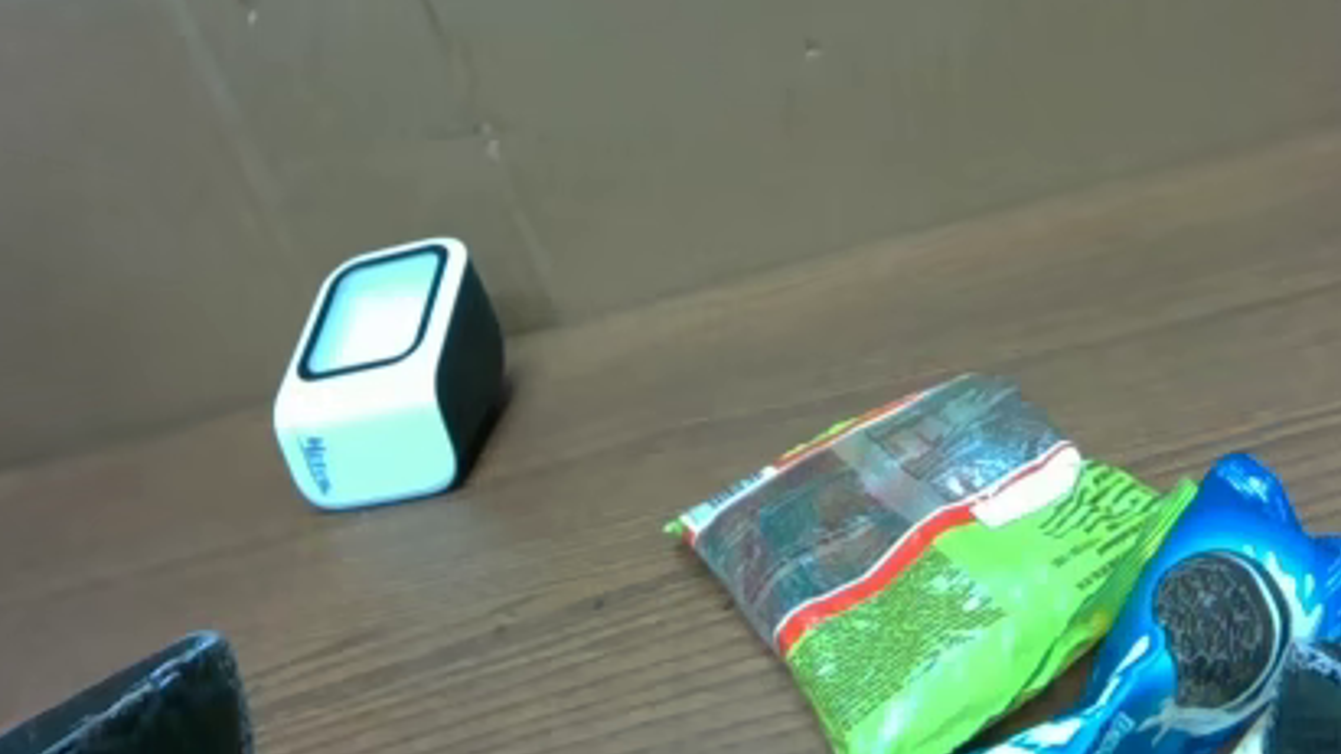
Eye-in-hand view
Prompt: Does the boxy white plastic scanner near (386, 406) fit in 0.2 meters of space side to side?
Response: Yes

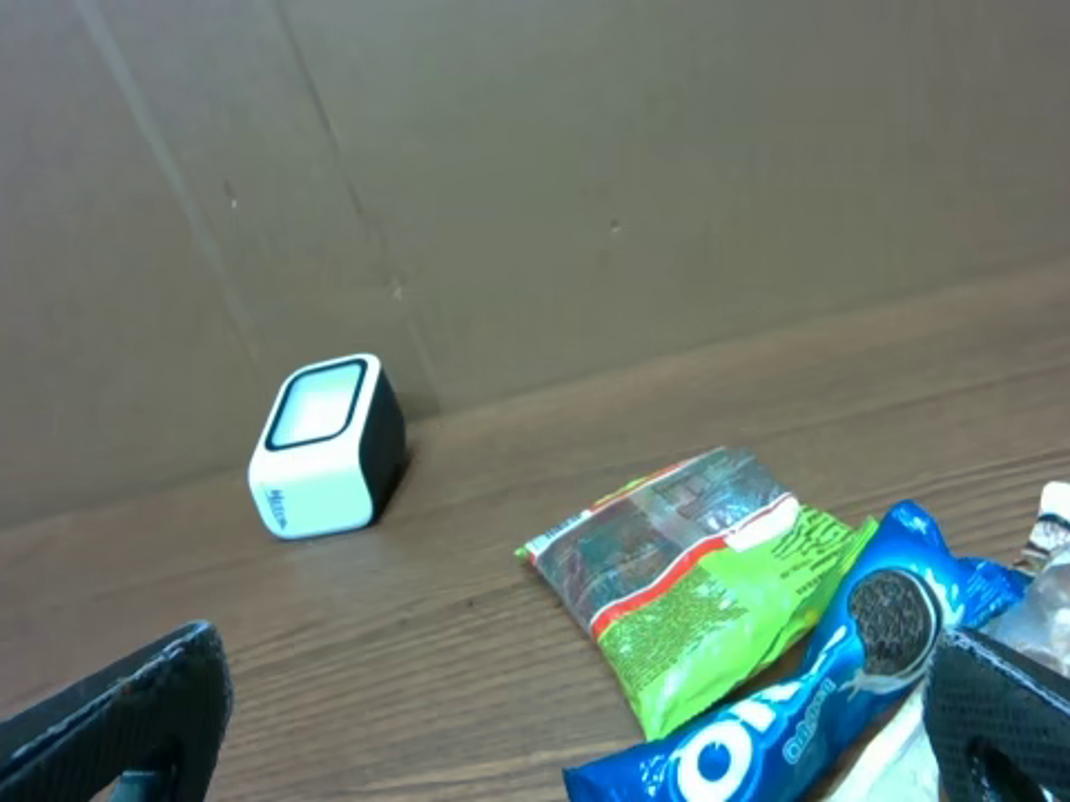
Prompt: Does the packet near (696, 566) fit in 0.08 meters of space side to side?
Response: No

